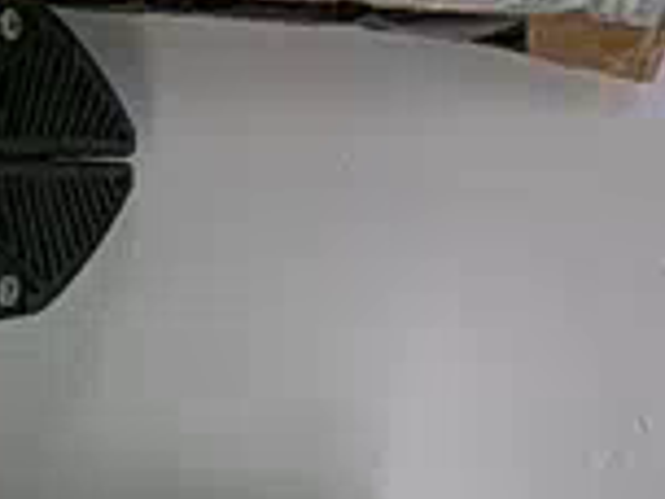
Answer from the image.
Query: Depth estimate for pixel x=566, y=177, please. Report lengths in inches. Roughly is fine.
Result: Around 11 inches.
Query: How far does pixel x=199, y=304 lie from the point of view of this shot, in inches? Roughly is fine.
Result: Around 9 inches.
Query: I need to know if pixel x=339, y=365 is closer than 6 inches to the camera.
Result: No.
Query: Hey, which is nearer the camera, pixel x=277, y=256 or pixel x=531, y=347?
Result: Pixel x=277, y=256.
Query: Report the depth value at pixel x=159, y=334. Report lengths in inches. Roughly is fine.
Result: Around 9 inches.
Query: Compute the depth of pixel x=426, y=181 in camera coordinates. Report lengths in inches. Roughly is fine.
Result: Around 10 inches.
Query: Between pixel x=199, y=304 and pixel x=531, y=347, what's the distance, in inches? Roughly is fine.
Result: Around 4 inches.
